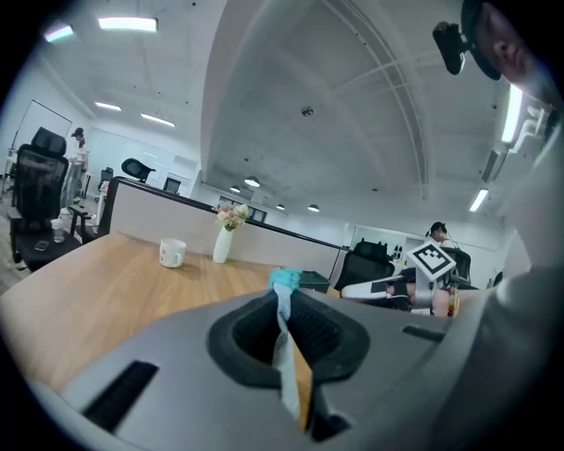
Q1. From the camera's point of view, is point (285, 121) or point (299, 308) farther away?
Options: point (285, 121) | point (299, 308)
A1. point (285, 121)

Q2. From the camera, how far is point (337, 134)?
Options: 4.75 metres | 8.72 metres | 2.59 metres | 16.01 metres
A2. 2.59 metres

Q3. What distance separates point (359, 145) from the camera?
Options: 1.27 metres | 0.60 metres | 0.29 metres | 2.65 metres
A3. 2.65 metres

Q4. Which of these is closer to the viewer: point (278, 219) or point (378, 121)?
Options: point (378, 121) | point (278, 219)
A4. point (378, 121)

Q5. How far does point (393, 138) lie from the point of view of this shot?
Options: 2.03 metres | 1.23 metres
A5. 2.03 metres

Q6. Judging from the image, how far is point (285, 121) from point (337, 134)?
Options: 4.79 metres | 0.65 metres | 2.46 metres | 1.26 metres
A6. 1.26 metres

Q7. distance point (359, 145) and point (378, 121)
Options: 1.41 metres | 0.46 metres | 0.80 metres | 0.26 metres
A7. 0.80 metres

